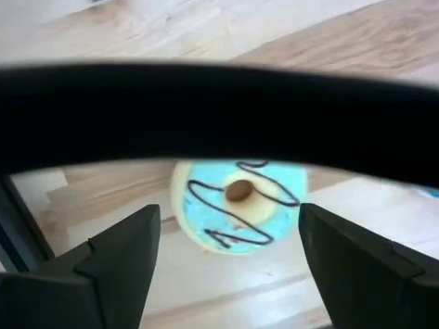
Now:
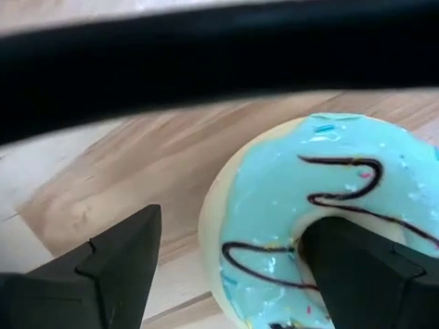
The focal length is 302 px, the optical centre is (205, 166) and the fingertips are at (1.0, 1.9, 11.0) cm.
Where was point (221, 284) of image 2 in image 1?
[182, 203]
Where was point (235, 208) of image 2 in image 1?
[197, 165]
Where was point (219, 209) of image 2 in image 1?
[188, 165]
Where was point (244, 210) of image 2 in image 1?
[202, 166]
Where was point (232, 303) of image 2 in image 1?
[186, 215]
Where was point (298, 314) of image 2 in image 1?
[220, 225]
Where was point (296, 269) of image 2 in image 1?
[222, 201]
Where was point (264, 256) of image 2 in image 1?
[208, 191]
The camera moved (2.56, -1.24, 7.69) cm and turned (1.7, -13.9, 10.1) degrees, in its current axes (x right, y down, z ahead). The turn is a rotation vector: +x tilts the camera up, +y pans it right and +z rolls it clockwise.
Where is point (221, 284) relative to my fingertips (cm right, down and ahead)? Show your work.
Same point in image 1: (182, 203)
Lens distortion: small
Corrected for the turn = (182, 203) rotated by (-1.7, 13.9, -10.1) degrees = (263, 210)
Parallax in y = 210 − 284 = -74 px
Pixels from centre = 210 − 166 = 44 px
Depth = (focal length × move down − pixels from centre × move ahead) ÷ parallax = (302 × (-1.24) − 44 × 7.69) ÷ (-74) = (-374.48 − 338.36) ÷ (-74) = -712.84 ÷ (-74) = 9.6 cm
Right of the camera = (x − centre x) × depth ÷ focal length = (221 − 205) × 9.6 ÷ 302 = 0.5 cm
Down from the camera = (y − centre y) × depth ÷ focal length = (284 − 166) × 9.6 ÷ 302 = 3.8 cm
Offset = (right, down, depth) − fingertips = (0.5, 3.8, 9.6) − (1.0, 1.9, 11.0) = (-0.5, 1.9, -1.4) cm
Between the fingers? maybe
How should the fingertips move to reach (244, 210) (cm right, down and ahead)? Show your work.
Same point in image 1: (202, 166)
Lens distortion: small
Corrected for the turn = (202, 166) rotated by (-1.7, 13.9, -10.1) degrees = (277, 169)
Parallax in y = 169 − 210 = -41 px
Pixels from centre = 169 − 166 = 3 px
Depth = (focal length × move down − pixels from centre × move ahead) ÷ parallax = (302 × (-1.24) − 3 × 7.69) ÷ (-41) = (-374.48 − 23.07) ÷ (-41) = -397.55 ÷ (-41) = 9.7 cm
Right of the camera = (x − centre x) × depth ÷ focal length = (244 − 205) × 9.7 ÷ 302 = 1.3 cm
Down from the camera = (y − centre y) × depth ÷ focal length = (210 − 166) × 9.7 ÷ 302 = 1.4 cm
Offset = (right, down, depth) − fingertips = (1.3, 1.4, 9.7) − (1.0, 1.9, 11.0) = (0.3, -0.5, -1.3) cm
Between the fingers? yes
